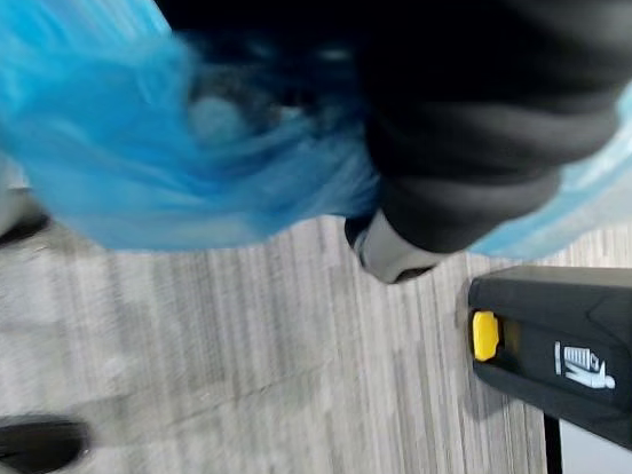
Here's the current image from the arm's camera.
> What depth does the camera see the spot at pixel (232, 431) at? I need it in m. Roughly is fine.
0.61m
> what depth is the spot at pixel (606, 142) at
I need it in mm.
58mm
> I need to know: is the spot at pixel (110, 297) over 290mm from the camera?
yes
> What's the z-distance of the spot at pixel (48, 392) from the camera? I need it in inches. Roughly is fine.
19in
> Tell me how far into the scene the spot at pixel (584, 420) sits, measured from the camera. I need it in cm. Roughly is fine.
61cm
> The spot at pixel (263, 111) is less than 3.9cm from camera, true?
no
